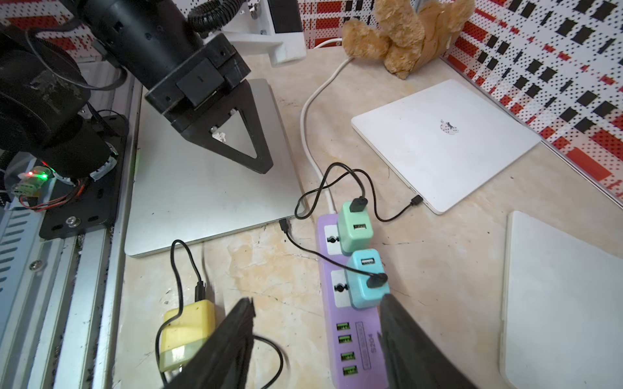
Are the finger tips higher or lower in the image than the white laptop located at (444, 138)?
lower
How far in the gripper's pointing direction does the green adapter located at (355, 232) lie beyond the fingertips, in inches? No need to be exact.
4
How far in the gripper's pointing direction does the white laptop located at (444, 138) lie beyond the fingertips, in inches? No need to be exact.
13
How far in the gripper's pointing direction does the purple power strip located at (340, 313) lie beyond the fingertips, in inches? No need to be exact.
3
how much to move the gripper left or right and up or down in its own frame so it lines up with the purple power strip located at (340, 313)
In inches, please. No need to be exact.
right by 1 / down by 4
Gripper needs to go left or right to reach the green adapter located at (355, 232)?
right
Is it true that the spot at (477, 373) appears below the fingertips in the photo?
yes
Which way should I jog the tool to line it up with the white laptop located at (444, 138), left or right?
right
